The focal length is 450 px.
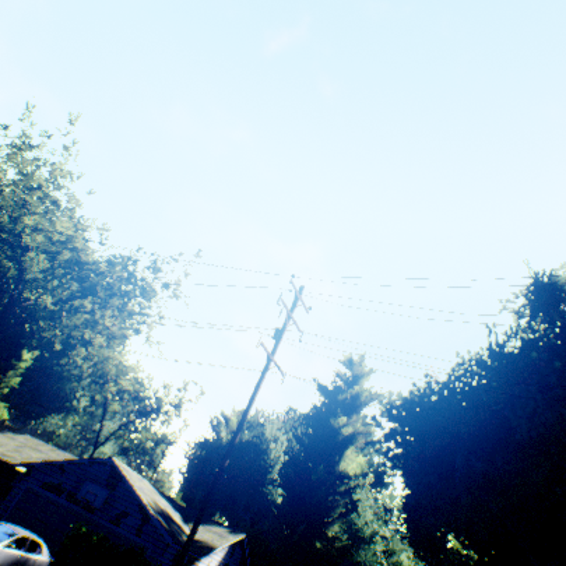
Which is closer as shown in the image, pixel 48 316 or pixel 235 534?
pixel 235 534

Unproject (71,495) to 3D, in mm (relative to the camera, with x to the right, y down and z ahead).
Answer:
(-11646, 11568, 26876)

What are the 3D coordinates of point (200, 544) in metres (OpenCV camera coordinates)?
(-4.83, 15.34, 28.93)

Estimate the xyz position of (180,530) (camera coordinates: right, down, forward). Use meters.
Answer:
(-5.80, 14.04, 27.93)

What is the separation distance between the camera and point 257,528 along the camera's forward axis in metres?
40.6

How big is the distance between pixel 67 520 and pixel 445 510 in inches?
855

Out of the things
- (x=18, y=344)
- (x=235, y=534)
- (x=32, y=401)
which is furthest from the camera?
(x=32, y=401)

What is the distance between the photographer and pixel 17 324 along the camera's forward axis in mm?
39964

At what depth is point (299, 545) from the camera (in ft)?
123

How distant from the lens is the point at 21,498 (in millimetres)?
27407

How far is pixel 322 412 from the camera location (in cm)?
4241

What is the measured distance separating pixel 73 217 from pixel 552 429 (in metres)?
40.2

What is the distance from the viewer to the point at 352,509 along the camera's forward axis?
39529mm

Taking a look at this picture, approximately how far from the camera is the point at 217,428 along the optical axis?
2564 inches

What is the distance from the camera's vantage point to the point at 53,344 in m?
38.7

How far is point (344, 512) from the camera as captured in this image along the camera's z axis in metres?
39.5

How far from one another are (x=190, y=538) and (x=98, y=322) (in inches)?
1256

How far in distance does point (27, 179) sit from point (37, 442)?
21714 mm

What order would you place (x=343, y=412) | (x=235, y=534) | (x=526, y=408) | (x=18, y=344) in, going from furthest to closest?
(x=18, y=344), (x=343, y=412), (x=235, y=534), (x=526, y=408)

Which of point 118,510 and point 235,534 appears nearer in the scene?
point 118,510

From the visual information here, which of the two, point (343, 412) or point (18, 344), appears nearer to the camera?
point (343, 412)

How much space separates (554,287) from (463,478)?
1543 cm

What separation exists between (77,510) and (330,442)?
22432 mm
